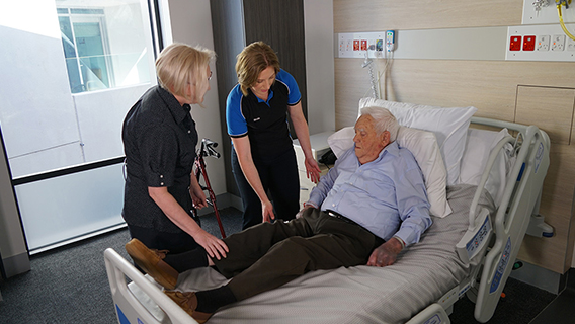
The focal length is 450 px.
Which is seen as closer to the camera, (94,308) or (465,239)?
(465,239)

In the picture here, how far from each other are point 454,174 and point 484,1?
1.03 metres

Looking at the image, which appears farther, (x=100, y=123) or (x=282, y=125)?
(x=100, y=123)

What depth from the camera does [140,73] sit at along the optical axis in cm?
357

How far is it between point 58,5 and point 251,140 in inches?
71.6

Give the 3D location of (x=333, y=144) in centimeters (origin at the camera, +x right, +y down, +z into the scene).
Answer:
(26, -10, 249)

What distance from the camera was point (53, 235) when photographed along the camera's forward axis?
11.0ft

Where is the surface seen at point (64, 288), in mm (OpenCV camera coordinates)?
(-1396, 789, 2798)

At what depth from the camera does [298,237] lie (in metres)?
1.87

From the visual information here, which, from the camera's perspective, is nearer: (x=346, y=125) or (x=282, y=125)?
(x=282, y=125)

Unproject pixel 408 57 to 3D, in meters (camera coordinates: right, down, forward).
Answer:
(0.81, -0.70, 3.00)

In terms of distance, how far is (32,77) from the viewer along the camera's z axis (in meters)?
3.06

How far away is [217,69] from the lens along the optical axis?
142 inches

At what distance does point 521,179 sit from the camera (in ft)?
7.07

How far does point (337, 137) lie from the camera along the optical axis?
2478 mm

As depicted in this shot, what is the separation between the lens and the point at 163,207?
5.38 feet

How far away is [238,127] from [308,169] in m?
0.58

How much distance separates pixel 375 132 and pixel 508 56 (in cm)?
97

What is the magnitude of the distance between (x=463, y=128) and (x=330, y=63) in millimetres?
1455

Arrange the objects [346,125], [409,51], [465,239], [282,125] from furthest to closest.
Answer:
[346,125] → [409,51] → [282,125] → [465,239]

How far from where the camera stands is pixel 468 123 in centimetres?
241

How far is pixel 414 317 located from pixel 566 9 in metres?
1.72

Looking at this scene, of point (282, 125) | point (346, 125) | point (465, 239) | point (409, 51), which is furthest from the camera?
point (346, 125)
